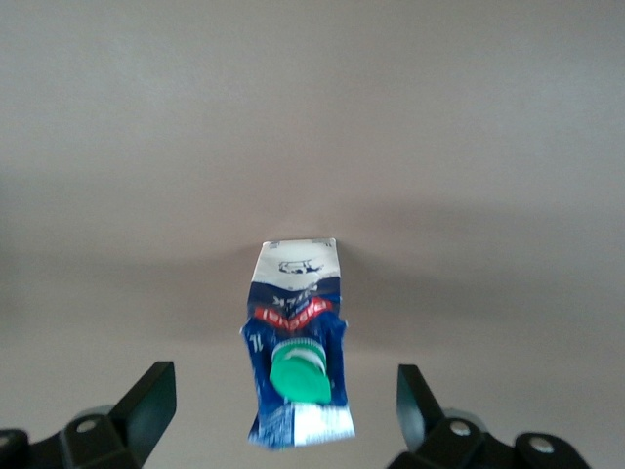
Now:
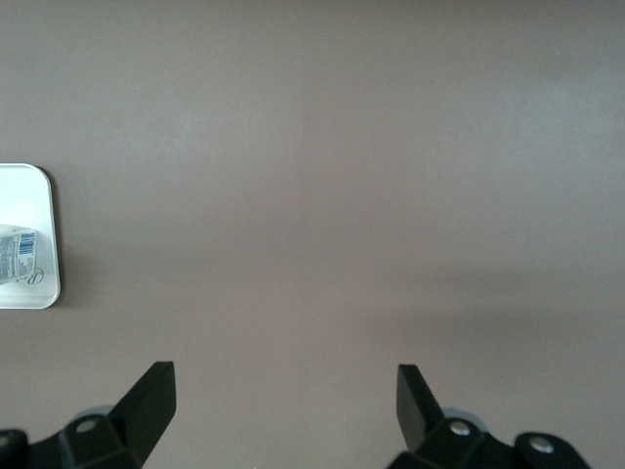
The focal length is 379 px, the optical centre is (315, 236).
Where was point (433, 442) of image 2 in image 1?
on the gripper
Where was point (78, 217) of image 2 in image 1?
out of view
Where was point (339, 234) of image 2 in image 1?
[372, 275]
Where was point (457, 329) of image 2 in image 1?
[515, 403]
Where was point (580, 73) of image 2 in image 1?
out of view
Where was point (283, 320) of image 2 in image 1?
hidden
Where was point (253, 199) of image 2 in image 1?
[251, 219]
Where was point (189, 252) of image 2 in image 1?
[156, 287]
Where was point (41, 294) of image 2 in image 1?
out of view
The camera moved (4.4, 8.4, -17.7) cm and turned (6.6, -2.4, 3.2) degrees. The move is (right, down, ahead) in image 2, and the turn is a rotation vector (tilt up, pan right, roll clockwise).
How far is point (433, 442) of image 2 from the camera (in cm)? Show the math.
In image 1: it moves with the camera, so can't triangulate
Depth by eye ≈ 10.0 cm
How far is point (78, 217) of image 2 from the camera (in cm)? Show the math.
In image 1: out of view, so can't triangulate
Depth by eye ≈ 56.8 cm
